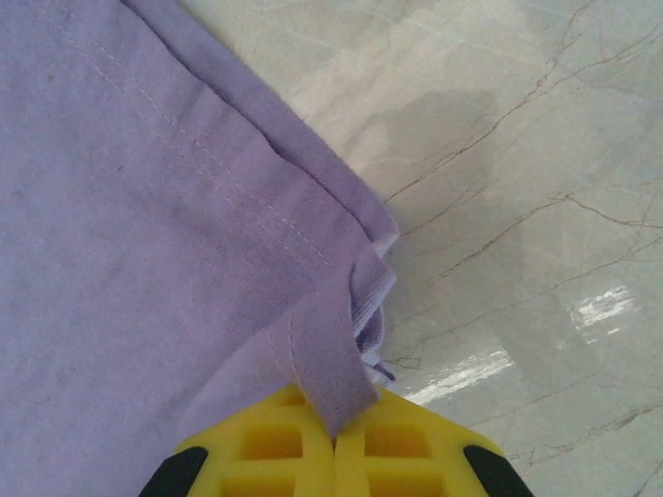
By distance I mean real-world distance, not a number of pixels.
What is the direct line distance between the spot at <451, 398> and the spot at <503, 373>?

18 mm

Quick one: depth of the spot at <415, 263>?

118 mm

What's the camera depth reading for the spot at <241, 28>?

112 mm

